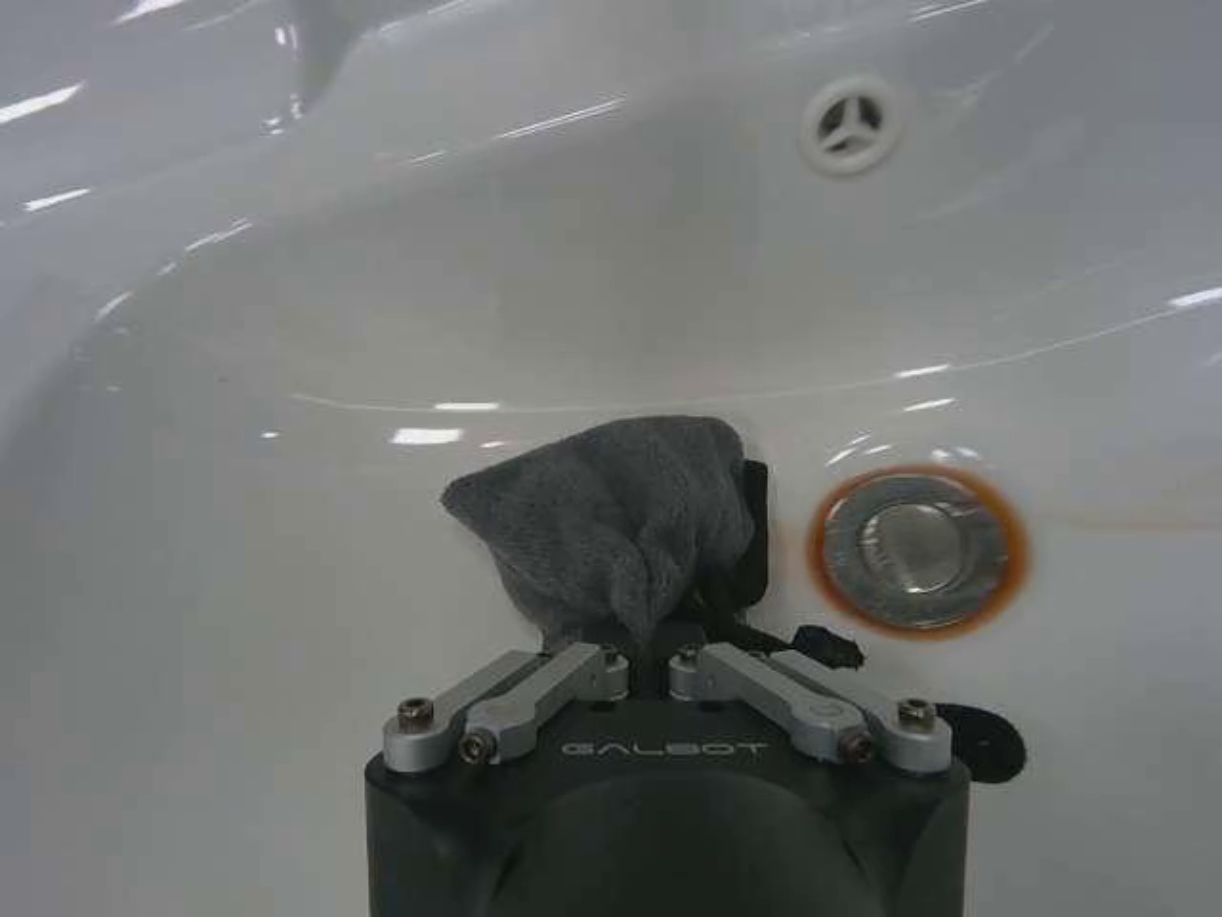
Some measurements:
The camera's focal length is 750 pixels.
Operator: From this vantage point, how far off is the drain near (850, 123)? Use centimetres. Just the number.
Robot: 21.4
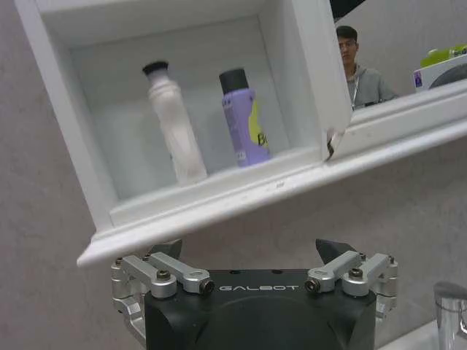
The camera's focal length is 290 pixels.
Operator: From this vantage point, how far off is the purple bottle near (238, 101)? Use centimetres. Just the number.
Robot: 35.4
